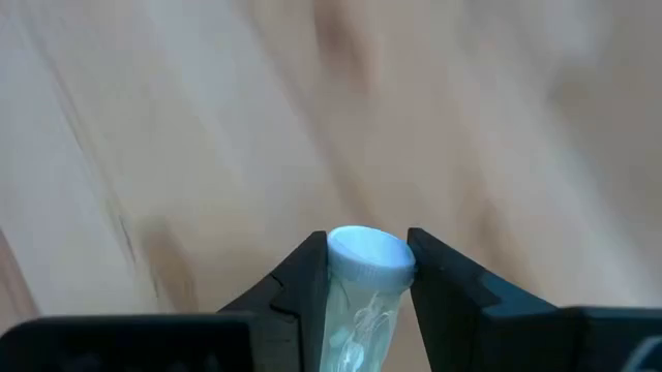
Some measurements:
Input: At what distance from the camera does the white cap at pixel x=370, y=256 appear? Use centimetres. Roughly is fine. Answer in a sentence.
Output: From the viewpoint of this photo, the white cap at pixel x=370, y=256 is 9 cm away.
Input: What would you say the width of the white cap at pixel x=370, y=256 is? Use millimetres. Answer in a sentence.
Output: Edge to edge, the white cap at pixel x=370, y=256 spans 24 mm.
